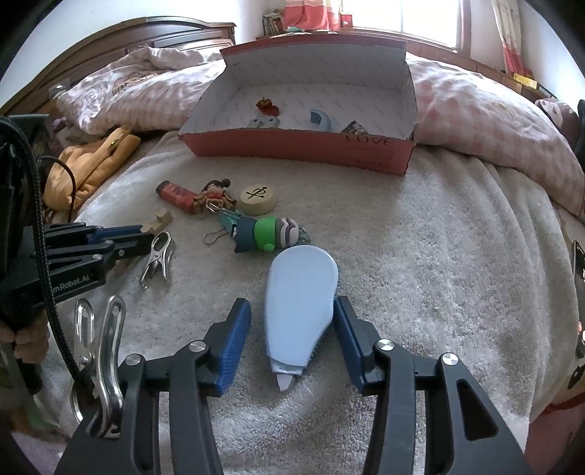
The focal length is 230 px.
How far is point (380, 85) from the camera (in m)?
0.250
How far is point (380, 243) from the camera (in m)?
0.153
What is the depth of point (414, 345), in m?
0.103
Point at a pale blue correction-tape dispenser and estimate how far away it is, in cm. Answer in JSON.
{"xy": [300, 303], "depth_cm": 11.4}
